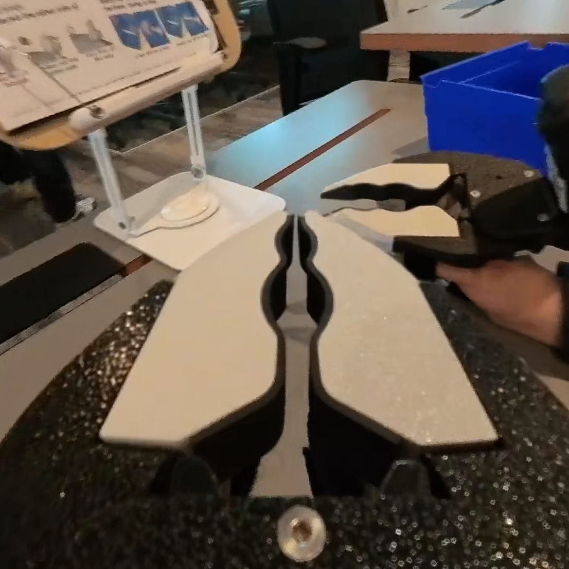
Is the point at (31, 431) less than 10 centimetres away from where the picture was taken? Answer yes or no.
yes
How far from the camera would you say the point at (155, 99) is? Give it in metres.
about 0.416 metres
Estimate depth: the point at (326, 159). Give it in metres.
about 0.598 metres
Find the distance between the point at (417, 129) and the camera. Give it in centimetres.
about 63.4 centimetres
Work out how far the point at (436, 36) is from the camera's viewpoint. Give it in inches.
about 28.8 inches
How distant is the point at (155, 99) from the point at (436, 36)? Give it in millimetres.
about 596 millimetres
